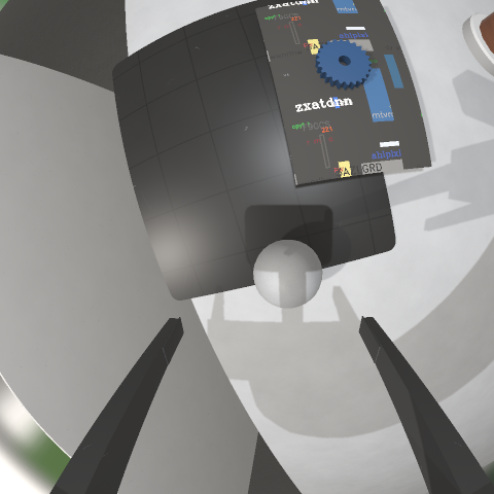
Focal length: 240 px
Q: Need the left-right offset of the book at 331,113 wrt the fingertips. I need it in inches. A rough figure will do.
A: About 2 in right.
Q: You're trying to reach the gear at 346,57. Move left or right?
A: Going by the photo, right.
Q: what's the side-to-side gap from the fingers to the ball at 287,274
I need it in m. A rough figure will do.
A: Roughly 0.01 m right for the ball at 287,274.
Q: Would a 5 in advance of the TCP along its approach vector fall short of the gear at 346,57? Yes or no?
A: no
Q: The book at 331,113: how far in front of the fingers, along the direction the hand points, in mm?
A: About 95 mm along the axis.
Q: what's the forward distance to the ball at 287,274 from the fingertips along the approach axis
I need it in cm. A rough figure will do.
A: 6 cm more.
